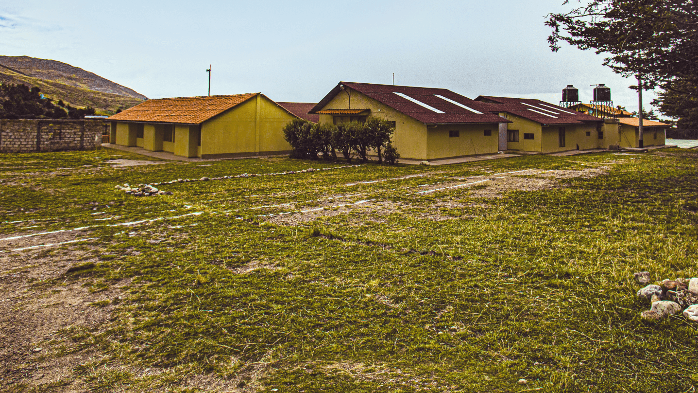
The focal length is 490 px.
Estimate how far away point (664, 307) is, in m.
5.531
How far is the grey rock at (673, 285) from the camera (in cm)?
605.1
